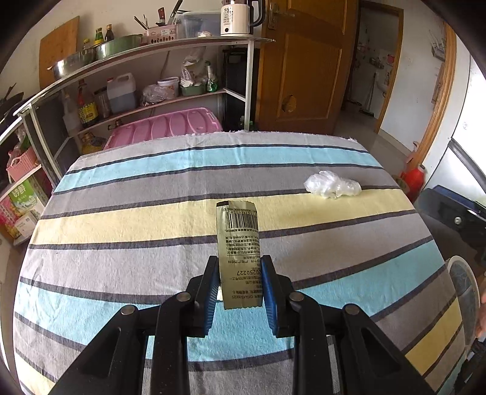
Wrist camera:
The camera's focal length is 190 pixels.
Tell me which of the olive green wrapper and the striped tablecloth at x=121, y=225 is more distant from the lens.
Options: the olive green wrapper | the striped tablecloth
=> the striped tablecloth
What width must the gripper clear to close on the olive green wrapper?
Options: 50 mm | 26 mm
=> 26 mm
